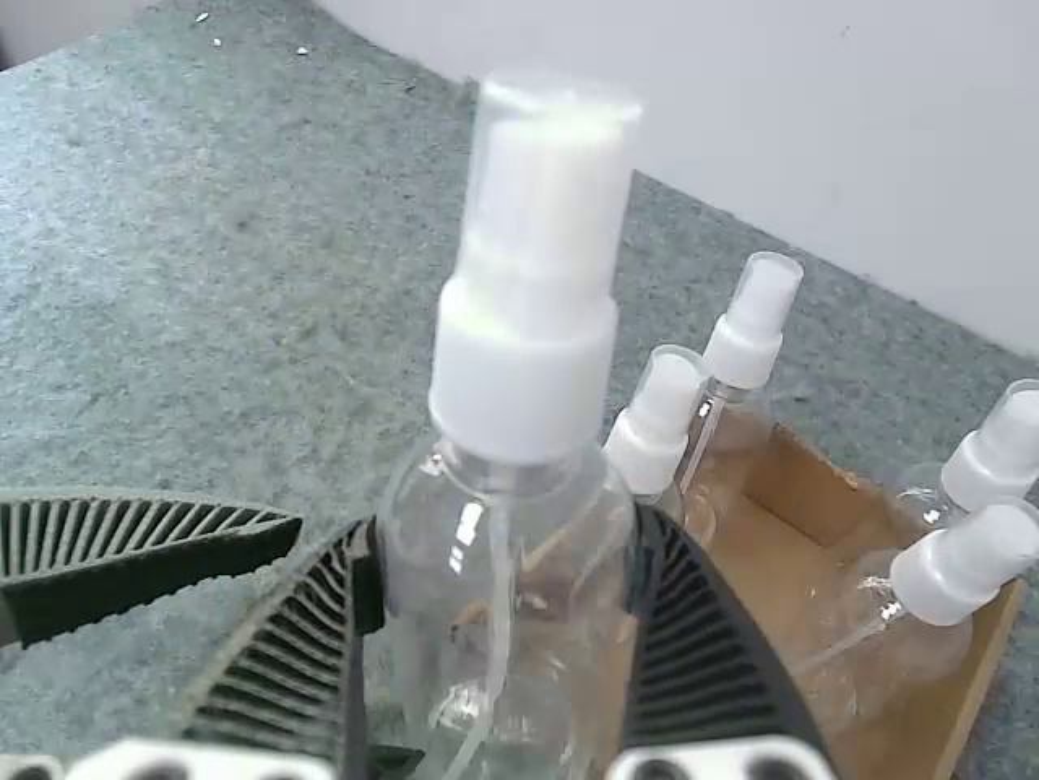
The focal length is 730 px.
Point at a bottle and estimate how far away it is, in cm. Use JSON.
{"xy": [882, 632], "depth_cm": 26.9}
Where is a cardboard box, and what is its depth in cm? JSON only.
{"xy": [806, 512], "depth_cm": 37.5}
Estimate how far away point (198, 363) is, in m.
0.413
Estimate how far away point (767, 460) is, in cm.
37.3
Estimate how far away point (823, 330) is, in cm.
48.9
